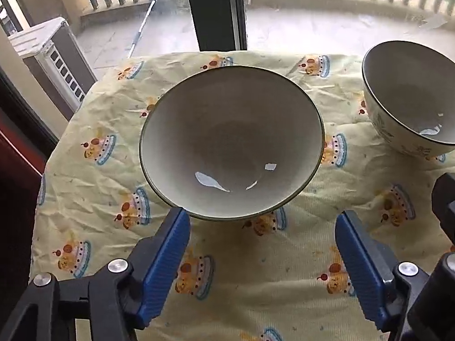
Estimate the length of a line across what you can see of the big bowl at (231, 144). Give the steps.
Actual span ≈ 12.6 cm
Opposite edges: (139, 142), (323, 142)
Span in pixels = 323 − 139 = 184 px
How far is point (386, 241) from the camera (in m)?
0.203
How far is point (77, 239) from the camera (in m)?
0.199
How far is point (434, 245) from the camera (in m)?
0.195
